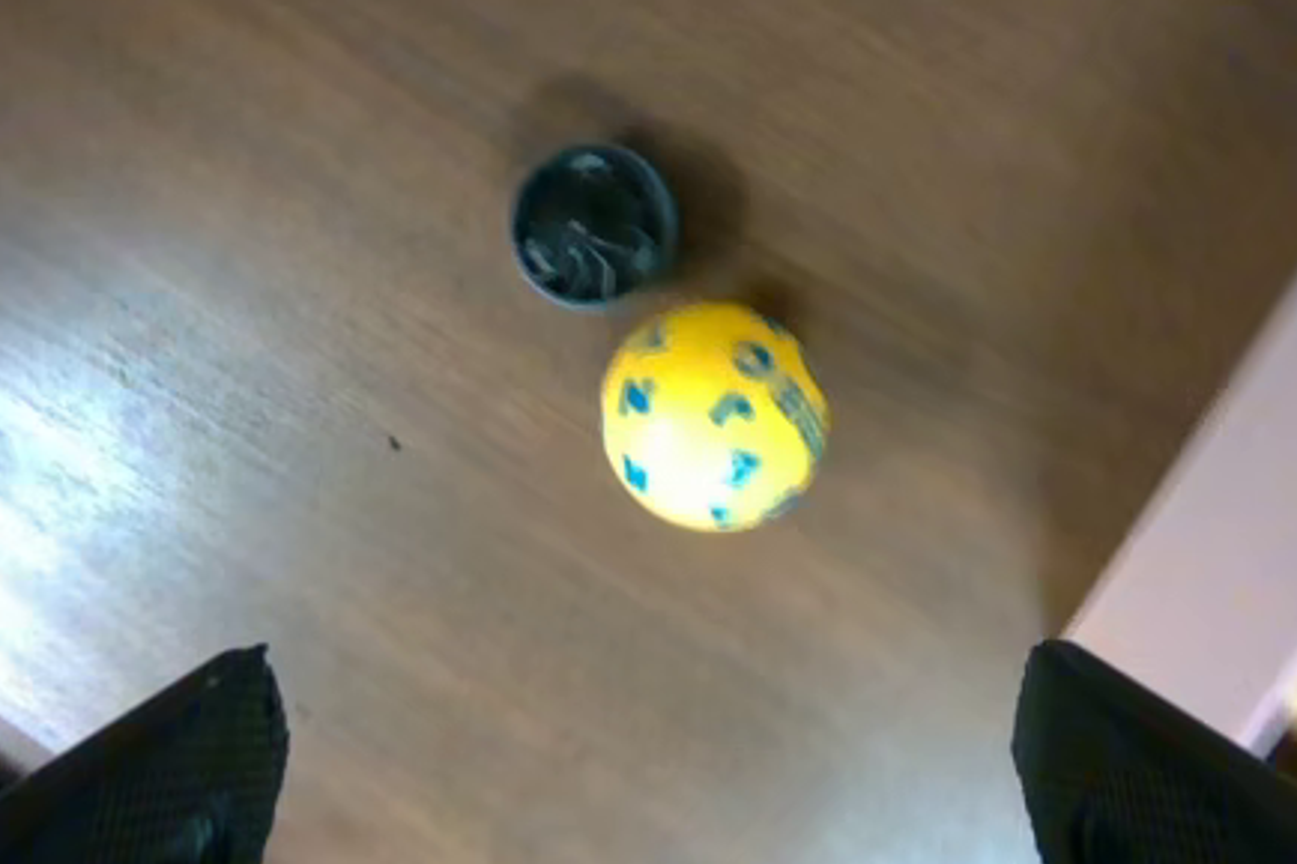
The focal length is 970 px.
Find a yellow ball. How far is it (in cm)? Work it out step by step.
Position in the image: (709, 396)
Opposite edges: (661, 316), (763, 520)
Span in pixels = sqrt((763 - 661)^2 + (520 - 316)^2) = 228 px
Actual span: about 6.4 cm
Depth = focal length * actual span / span in pixels = 970 * 6.4 / 228 = 27.2 cm
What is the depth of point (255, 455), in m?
0.352
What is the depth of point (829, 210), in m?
0.310
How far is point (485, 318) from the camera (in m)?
0.332
